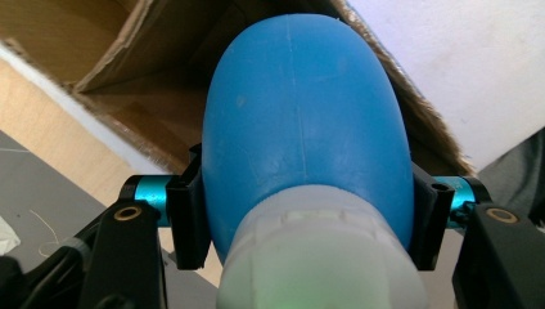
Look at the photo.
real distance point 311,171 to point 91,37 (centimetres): 15.7
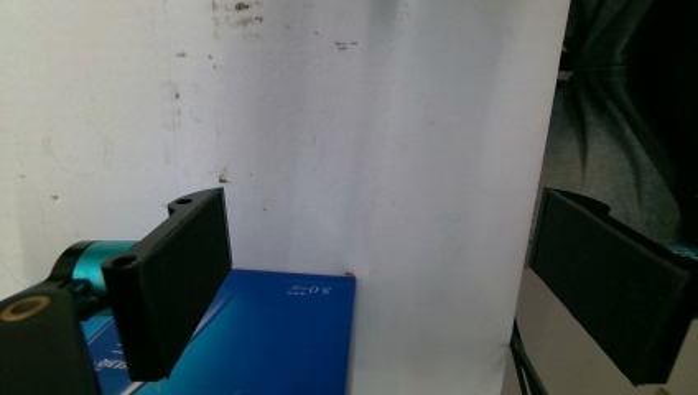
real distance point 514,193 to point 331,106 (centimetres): 16.4
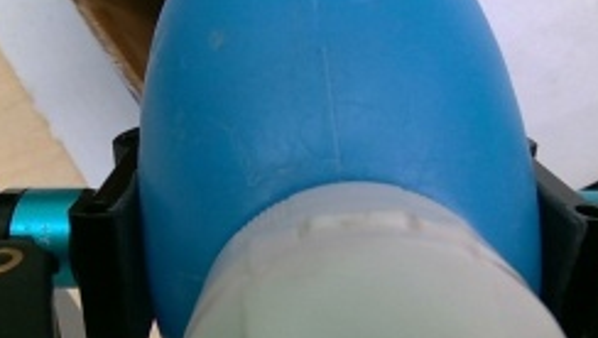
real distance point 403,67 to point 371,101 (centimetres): 0.8
